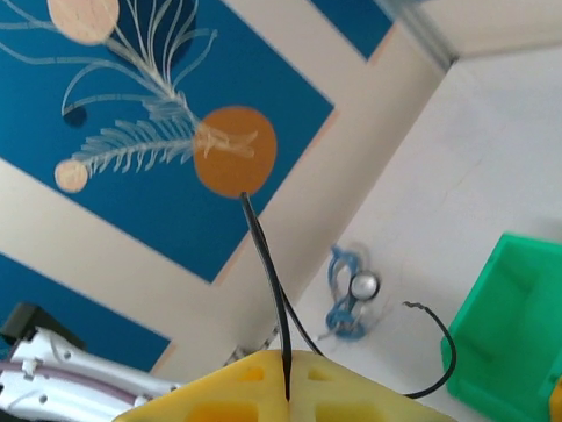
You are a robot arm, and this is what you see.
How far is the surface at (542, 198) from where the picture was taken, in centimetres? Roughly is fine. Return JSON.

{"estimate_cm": 57}

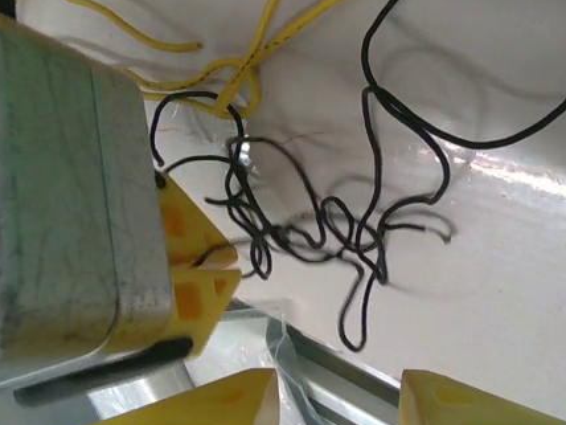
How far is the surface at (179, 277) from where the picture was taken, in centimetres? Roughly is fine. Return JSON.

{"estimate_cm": 15}

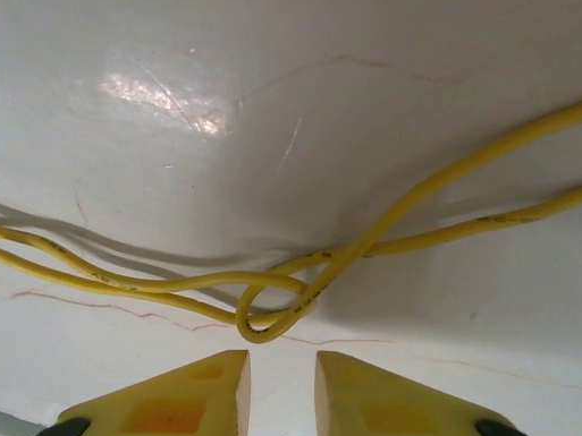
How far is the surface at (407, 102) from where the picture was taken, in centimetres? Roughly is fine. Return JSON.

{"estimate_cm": 7}

